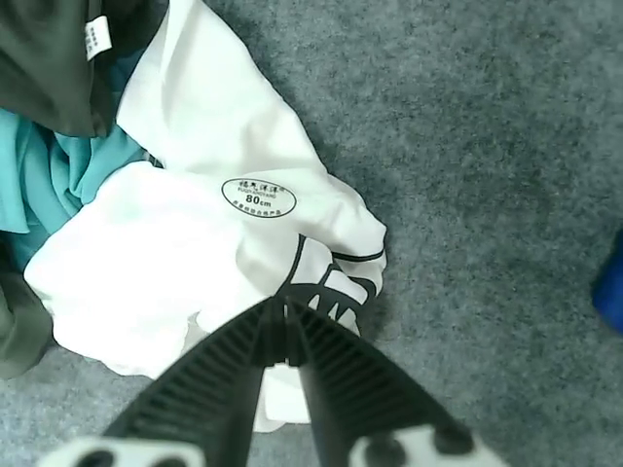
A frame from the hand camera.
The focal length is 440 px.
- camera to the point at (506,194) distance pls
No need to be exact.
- Roughly 24 cm.
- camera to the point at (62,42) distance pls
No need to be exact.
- Roughly 17 cm.
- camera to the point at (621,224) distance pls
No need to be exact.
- Roughly 25 cm.
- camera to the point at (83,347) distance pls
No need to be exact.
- Roughly 22 cm.
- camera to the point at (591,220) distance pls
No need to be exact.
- Roughly 25 cm.
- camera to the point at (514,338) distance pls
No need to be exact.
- Roughly 26 cm.
